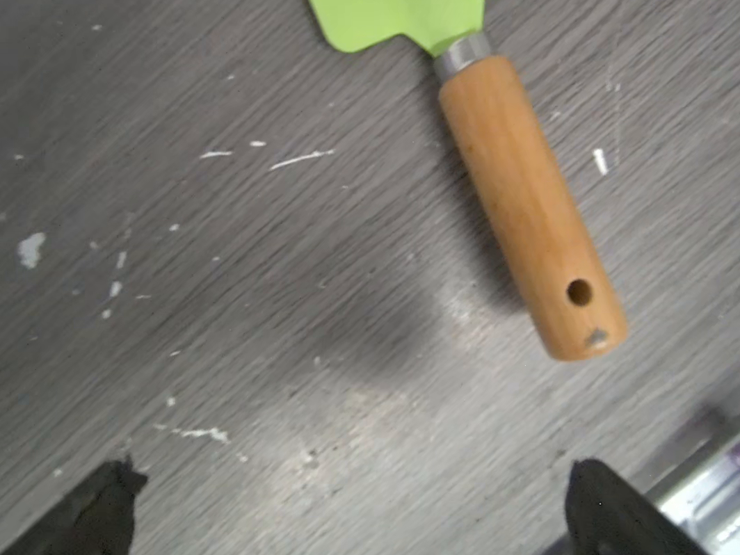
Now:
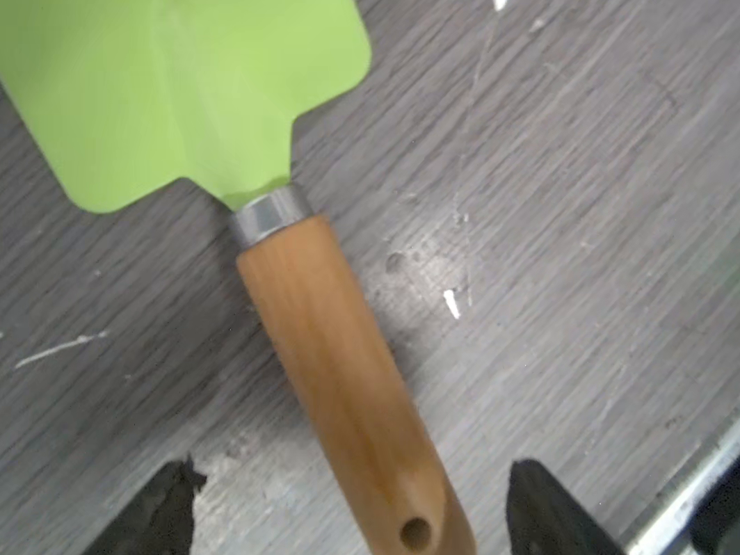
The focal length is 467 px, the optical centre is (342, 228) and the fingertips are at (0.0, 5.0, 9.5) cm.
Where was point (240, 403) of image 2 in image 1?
[422, 221]
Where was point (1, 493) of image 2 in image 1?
[252, 262]
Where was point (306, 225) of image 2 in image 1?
[496, 59]
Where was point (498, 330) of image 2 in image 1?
[641, 189]
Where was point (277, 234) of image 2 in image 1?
[475, 63]
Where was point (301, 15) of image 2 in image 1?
out of view
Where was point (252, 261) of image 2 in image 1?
[456, 82]
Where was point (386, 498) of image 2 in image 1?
[556, 262]
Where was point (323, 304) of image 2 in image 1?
[511, 111]
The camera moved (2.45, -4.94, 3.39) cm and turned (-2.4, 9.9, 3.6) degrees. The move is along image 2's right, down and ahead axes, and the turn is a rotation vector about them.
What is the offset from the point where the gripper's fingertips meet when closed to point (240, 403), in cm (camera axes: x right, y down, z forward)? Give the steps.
In image 1: (422, 221)
Lens distortion: small
With the camera's turn undone = (422, 221) rotated by (2.4, -9.9, -3.6) degrees = (339, 199)
Parallax in y = 199 − 403 = -204 px
Pixels from centre = 199 − 228 = -29 px
Depth = (focal length × move down − pixels from centre × move ahead) ÷ parallax = (467 × (-4.94) − (-29) × 3.39) ÷ (-204) = (-2306.98 − (-98.31)) ÷ (-204) = -2208.67 ÷ (-204) = 10.8 cm
Right of the camera ≈ -2.4 cm
Down from the camera ≈ 3.8 cm
From the fingertips = (right, down, depth) − fingertips = (-2.4, 3.8, 10.8) − (0.0, 5.0, 9.5) = (-2.4, -1.2, 1.3) cm
Is that point where the fingertips would close? no
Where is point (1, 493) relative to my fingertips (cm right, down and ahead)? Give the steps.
In image 1: (252, 262)
Lens distortion: small
With the camera's turn undone = (252, 262) rotated by (2.4, -9.9, -3.6) degrees = (167, 252)
Parallax in y = 252 − 493 = -241 px
Pixels from centre = 252 − 228 = 24 px
Depth = (focal length × move down − pixels from centre × move ahead) ÷ parallax = (467 × (-4.94) − 24 × 3.39) ÷ (-241) = (-2306.98 − 81.36) ÷ (-241) = -2388.34 ÷ (-241) = 9.9 cm
Right of the camera ≈ -7.3 cm
Down from the camera ≈ 5.3 cm
From the fingertips = (right, down, depth) − fingertips = (-7.3, 5.3, 9.9) − (0.0, 5.0, 9.5) = (-7.3, 0.3, 0.4) cm
Is that point where the fingertips would close? no
